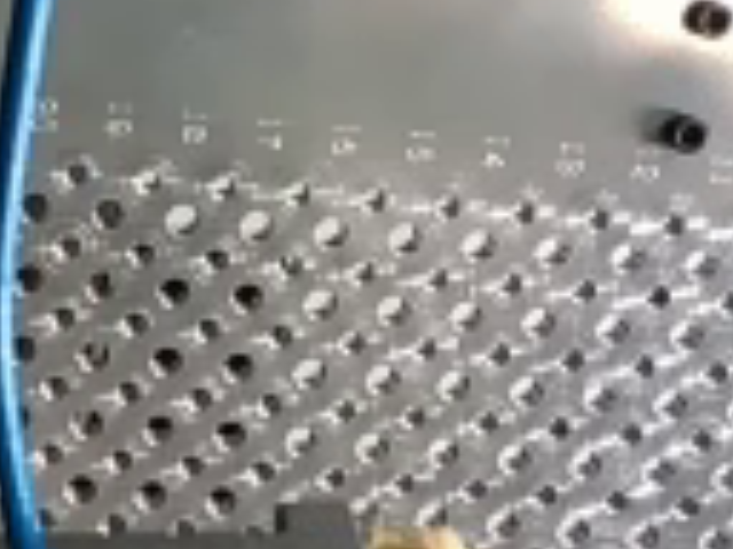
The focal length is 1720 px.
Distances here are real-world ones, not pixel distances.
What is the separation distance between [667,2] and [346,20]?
81 mm

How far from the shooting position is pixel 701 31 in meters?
0.46

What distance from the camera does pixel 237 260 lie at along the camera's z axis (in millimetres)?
459

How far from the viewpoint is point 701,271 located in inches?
19.08

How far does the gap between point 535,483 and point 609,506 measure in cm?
2.3

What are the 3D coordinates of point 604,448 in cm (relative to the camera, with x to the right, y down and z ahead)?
(6.4, 4.8, 49.4)

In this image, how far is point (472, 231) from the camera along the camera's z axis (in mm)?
469

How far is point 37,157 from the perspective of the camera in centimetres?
43.6

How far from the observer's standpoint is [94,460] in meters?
0.47

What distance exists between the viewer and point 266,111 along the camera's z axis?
44.4 centimetres

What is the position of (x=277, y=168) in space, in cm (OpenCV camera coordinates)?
(-2.3, -2.7, 45.0)

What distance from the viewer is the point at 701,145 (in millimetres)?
470

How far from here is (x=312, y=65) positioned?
1.456 feet

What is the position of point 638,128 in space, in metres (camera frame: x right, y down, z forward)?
(0.069, -0.037, 0.468)
